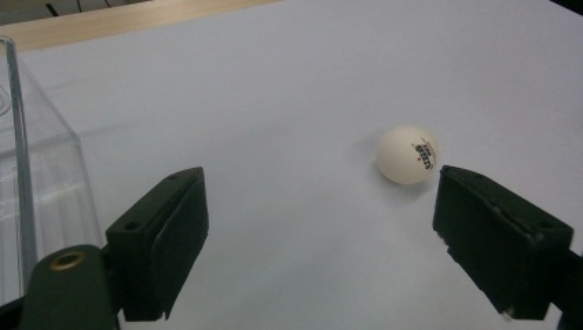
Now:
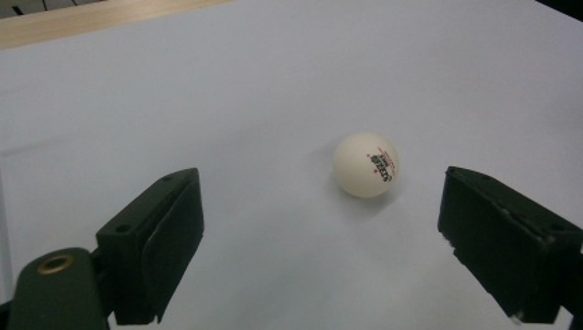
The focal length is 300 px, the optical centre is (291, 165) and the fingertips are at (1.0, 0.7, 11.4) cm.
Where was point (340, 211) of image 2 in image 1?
[382, 196]
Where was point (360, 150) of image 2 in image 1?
[405, 140]
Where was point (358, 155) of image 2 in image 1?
[403, 144]
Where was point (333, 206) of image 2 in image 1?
[373, 194]
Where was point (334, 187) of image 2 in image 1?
[377, 175]
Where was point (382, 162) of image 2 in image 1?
[426, 152]
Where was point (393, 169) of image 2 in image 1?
[435, 158]
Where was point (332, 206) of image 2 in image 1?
[374, 192]
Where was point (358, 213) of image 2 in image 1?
[397, 200]
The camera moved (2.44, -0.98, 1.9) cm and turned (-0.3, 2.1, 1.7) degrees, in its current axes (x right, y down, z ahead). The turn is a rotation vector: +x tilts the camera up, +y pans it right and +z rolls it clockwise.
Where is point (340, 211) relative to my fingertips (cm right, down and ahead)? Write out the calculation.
In image 1: (382, 196)
Lens distortion: small
Without the rotation = (382, 196) rotated by (0.3, -2.1, -1.7) degrees = (371, 192)
Disparity in x = 371 − 340 = 31 px
Pixels from centre = 371 − 291 = 80 px
Depth = (focal length × move right − pixels from centre × move ahead) ÷ disparity = (300 × 2.44 − 80 × 1.9) ÷ 31 = (732 − 152) ÷ 31 = 580 ÷ 31 = 18.7 cm
Right of the camera = (x − centre x) × depth ÷ focal length = (340 − 291) × 18.7 ÷ 300 = 3.1 cm
Down from the camera = (y − centre y) × depth ÷ focal length = (211 − 165) × 18.7 ÷ 300 = 2.9 cm
From the fingertips = (right, down, depth) − fingertips = (3.1, 2.9, 18.7) − (1.0, 0.7, 11.4) = (2.1, 2.2, 7.3) cm
Would closing now pinch that exact spot? no
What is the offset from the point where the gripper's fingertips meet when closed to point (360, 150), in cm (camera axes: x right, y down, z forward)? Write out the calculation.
In image 1: (405, 140)
Lens distortion: small
Without the rotation = (405, 140) rotated by (0.3, -2.1, -1.7) degrees = (392, 136)
Disparity in x = 392 − 360 = 32 px
Pixels from centre = 392 − 291 = 101 px
Depth = (focal length × move right − pixels from centre × move ahead) ÷ disparity = (300 × 2.44 − 101 × 1.9) ÷ 32 = (732 − 191.9) ÷ 32 = 540.1 ÷ 32 = 16.9 cm
Right of the camera = (x − centre x) × depth ÷ focal length = (360 − 291) × 16.9 ÷ 300 = 3.9 cm
Down from the camera = (y − centre y) × depth ÷ focal length = (150 − 165) × 16.9 ÷ 300 = -0.8 cm
From the fingertips = (right, down, depth) − fingertips = (3.9, -0.8, 16.9) − (1.0, 0.7, 11.4) = (2.9, -1.5, 5.5) cm
Would closing now pinch that exact spot? no
